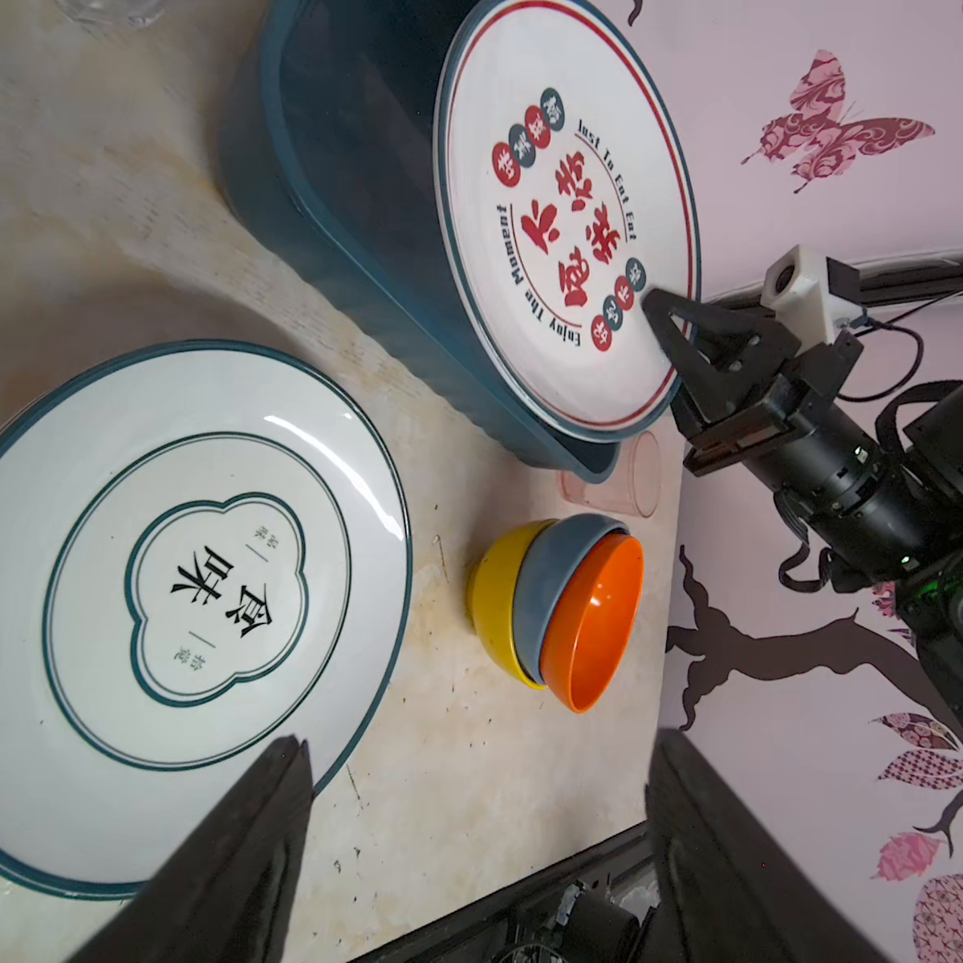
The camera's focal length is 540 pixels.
does the tool need to go right to center on the green plate at 157,612
Reply YES or NO.
NO

what is distance of the green plate at 157,612 to the camera
Answer in m. Round it. Reply in plain English.
About 0.22 metres.

